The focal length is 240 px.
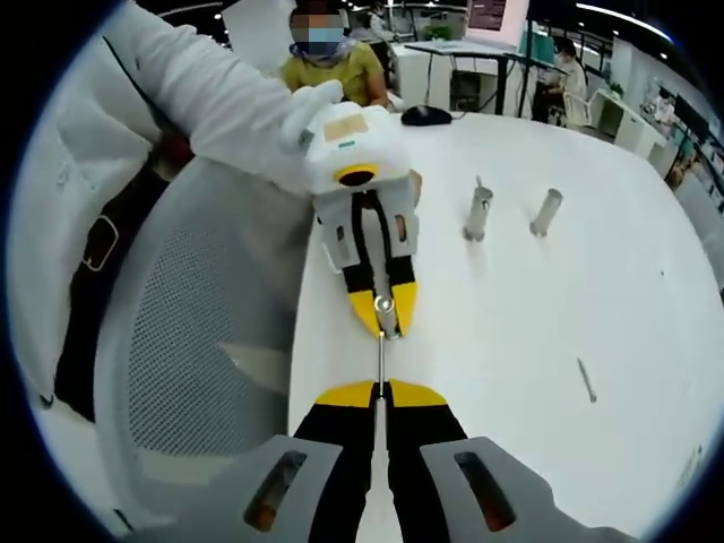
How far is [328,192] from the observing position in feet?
0.604

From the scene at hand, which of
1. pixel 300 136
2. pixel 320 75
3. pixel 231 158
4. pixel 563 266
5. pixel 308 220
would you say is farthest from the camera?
pixel 320 75

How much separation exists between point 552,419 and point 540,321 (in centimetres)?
10.0

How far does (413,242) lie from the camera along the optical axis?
0.614ft

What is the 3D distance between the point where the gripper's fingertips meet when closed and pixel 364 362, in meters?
0.079

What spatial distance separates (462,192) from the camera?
0.299 m

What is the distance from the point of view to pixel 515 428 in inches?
5.87

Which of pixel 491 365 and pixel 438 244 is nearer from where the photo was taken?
pixel 491 365

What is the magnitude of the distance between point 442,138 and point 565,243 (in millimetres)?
288

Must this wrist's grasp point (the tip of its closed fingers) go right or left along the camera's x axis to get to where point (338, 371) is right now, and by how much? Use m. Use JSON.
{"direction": "left", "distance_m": 0.035}

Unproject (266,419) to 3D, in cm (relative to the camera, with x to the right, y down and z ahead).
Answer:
(-10.9, 14.6, 19.5)

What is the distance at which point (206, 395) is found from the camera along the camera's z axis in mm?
154

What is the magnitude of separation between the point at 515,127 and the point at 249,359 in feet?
2.161

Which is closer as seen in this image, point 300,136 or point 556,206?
point 300,136

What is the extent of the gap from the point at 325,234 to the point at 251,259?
0.396 ft

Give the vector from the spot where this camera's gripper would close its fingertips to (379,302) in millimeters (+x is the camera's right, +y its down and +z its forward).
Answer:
(1, -43, 43)

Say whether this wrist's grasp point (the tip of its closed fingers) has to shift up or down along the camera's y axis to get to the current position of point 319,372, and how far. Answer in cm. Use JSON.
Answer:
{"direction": "down", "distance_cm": 2.7}

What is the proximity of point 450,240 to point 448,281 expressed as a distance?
0.054 meters

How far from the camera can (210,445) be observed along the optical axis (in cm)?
12.9

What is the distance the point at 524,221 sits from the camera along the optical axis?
26.1 cm

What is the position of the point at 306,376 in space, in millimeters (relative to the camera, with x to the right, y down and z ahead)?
(-62, 93, 201)

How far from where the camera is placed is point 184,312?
0.168 m

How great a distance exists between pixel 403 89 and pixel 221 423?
7.035 feet

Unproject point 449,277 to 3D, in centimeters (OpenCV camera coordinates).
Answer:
(7.8, 0.2, 23.6)

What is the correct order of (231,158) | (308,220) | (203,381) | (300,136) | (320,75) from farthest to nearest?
(320,75)
(308,220)
(231,158)
(203,381)
(300,136)

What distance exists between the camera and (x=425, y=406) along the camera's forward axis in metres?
0.079
